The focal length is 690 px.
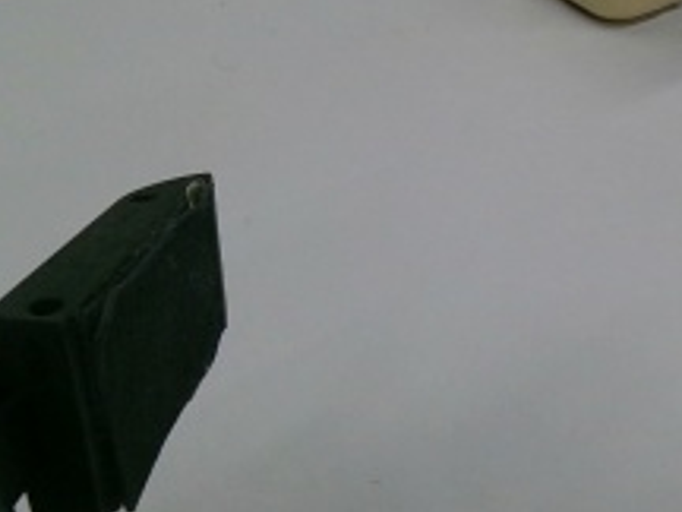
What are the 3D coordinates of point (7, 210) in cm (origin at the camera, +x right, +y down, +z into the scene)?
(-12.1, -1.7, 27.1)

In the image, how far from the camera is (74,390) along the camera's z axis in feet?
0.238

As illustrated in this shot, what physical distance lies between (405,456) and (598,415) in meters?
0.060

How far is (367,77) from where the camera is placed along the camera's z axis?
0.329m

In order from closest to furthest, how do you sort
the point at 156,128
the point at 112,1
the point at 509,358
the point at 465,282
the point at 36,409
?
the point at 36,409 < the point at 509,358 < the point at 465,282 < the point at 156,128 < the point at 112,1

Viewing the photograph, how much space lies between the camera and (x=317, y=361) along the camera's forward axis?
0.723 feet

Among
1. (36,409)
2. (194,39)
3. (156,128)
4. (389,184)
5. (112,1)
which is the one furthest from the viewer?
(112,1)

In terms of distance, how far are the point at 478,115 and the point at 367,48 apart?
7.6 centimetres

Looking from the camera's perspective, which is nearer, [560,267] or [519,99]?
[560,267]

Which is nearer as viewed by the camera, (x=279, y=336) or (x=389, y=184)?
(x=279, y=336)

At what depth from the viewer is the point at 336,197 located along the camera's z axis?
0.271m

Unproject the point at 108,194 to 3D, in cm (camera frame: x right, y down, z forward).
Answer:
(-8.7, -2.4, 27.5)

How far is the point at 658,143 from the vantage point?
290 mm

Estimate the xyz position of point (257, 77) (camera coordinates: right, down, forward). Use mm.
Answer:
(-39, -85, 329)

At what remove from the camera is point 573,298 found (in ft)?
0.763

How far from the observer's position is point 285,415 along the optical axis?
208mm

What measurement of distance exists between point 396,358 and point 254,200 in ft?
0.297

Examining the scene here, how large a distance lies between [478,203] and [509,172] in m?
0.025

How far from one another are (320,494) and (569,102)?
8.48 inches

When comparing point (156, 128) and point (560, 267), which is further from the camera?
point (156, 128)

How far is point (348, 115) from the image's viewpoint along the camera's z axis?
1.010 ft

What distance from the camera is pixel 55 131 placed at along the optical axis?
11.93 inches

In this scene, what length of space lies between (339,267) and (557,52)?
185 millimetres
